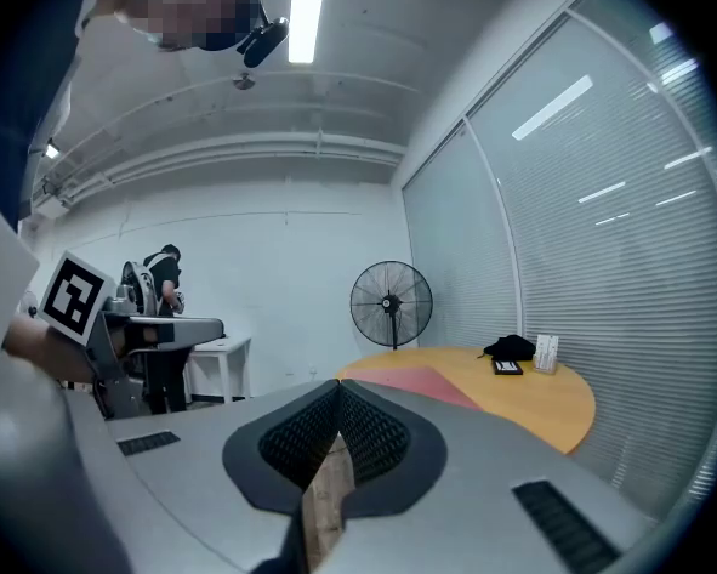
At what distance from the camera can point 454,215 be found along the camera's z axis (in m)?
1.307

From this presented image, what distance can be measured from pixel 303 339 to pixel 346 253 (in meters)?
1.024

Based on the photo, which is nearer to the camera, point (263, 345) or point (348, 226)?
point (263, 345)

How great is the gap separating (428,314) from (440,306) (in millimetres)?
136

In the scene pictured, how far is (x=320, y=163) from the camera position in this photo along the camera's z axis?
207.4cm

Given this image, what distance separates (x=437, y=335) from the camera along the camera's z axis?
1.558 meters

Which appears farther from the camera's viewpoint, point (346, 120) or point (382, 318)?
point (346, 120)

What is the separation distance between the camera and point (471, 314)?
3.942ft

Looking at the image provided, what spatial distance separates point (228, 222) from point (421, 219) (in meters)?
2.063

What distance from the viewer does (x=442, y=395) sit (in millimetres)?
504

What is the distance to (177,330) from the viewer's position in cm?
13.3

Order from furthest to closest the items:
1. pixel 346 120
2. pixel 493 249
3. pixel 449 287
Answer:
1. pixel 346 120
2. pixel 449 287
3. pixel 493 249

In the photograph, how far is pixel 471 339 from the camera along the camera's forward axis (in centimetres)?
118.9

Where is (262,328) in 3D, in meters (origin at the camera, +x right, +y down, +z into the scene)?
(-0.969, 0.420, 1.691)

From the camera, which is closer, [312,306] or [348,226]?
[312,306]

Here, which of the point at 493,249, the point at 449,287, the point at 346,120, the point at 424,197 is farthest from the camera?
the point at 346,120

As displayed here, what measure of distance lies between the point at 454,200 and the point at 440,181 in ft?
0.849

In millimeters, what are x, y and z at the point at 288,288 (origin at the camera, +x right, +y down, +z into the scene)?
(-722, 12, 1800)

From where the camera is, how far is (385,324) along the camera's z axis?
165.2 centimetres

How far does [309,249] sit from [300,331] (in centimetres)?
87.7

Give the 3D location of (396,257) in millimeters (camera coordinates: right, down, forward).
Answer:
(437, -336, 2099)

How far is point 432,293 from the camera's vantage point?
162.3 centimetres

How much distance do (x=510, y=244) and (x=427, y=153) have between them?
1.154 m
